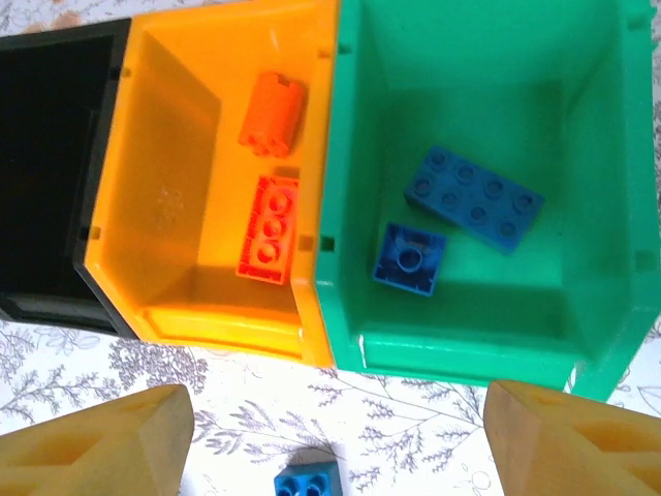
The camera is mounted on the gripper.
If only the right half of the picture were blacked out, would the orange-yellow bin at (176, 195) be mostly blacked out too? No
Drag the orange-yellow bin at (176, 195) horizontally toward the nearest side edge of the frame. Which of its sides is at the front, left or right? Left
